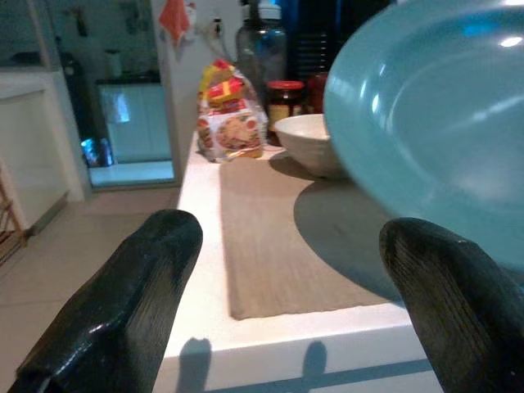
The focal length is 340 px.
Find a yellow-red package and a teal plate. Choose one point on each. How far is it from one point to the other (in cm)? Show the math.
Yellow-red package: pixel (232, 126), depth ~ 48.9 cm
Teal plate: pixel (424, 97), depth ~ 23.5 cm
Offset in the image plane ~ 16.4 cm
Depth offset = 48.9 - 23.5 = 25.4 cm
Distance = sqrt(offset in the image plane**2 + depth offset**2) = sqrt(16.4**2 + 25.4**2) = 30.2 cm
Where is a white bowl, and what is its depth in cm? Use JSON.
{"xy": [304, 147], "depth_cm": 38.7}
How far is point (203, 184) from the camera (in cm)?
41.7
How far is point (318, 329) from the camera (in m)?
0.200
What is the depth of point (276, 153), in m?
0.529
